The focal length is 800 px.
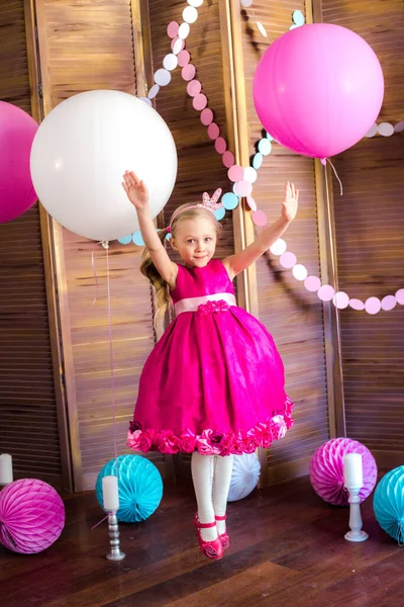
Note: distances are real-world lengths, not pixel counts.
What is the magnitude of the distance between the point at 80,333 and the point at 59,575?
1.09 meters

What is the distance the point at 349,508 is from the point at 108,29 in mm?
2085

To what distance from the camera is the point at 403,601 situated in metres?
2.13

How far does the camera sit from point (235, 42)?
305 cm

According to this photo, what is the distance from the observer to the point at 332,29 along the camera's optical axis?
256 cm

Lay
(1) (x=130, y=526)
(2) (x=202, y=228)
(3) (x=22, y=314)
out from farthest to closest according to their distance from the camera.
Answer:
(3) (x=22, y=314), (1) (x=130, y=526), (2) (x=202, y=228)

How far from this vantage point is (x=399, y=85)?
314 cm

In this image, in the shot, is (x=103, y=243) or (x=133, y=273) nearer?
(x=103, y=243)

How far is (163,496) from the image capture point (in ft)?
10.4

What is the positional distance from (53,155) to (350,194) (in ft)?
4.62

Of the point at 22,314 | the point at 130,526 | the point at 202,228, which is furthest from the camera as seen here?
the point at 22,314

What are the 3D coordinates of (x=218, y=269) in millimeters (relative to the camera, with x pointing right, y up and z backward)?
(52, 105, -2467)

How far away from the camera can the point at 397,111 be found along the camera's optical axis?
315 cm

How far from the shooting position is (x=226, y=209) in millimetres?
3125

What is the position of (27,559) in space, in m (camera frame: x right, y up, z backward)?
(-0.57, -0.83, -2.59)

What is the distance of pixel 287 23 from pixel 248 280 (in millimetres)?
1041

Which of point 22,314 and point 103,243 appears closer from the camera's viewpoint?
point 103,243

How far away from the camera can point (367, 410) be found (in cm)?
333

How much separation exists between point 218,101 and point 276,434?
142 cm

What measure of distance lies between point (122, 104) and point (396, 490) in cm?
144

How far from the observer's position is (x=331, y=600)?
7.09 feet

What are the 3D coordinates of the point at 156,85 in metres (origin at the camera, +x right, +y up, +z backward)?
(-0.18, 0.87, -3.19)

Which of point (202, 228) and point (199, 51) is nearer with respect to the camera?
point (202, 228)
